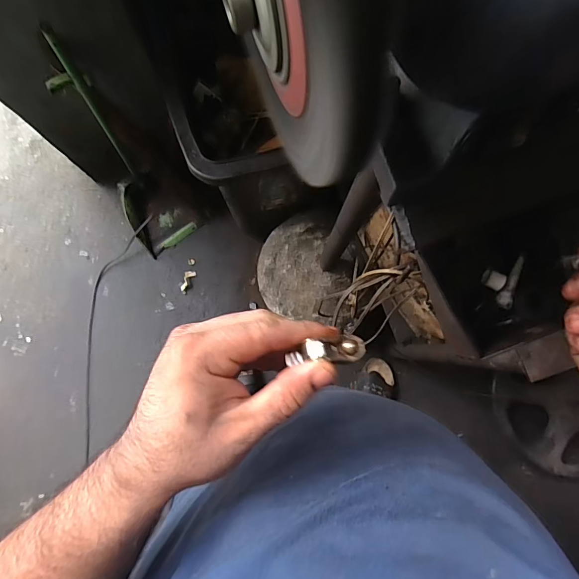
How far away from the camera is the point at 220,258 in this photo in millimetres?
1385

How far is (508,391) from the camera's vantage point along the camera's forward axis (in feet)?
4.113

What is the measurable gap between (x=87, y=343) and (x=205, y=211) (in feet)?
2.144

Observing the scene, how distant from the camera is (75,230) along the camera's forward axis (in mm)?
1458

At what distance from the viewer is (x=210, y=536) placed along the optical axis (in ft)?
0.810

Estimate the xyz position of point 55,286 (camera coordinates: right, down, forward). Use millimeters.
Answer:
(-898, -12, 1458)

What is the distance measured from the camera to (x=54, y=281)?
1457mm

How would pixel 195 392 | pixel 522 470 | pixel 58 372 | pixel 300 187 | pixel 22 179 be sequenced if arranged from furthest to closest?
pixel 22 179
pixel 58 372
pixel 522 470
pixel 300 187
pixel 195 392

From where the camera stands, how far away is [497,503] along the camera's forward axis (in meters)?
0.235

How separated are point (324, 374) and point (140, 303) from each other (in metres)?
1.322

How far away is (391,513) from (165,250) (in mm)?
1331

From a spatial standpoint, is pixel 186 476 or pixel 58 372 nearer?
pixel 186 476

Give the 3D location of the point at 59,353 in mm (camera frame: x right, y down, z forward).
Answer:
(-863, 242, 1427)

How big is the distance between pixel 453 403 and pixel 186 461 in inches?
51.27

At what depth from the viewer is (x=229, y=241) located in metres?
1.380

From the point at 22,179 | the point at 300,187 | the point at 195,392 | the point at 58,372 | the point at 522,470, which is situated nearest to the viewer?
the point at 195,392

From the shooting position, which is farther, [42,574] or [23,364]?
[23,364]

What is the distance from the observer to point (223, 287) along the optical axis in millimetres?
1379

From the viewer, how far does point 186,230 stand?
1401mm

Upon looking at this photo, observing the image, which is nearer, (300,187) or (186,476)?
(186,476)

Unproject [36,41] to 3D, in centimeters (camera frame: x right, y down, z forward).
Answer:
(-56.5, -55.3, 84.7)

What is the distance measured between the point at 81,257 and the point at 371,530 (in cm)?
150.8

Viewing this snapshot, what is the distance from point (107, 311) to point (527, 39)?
4.928 feet
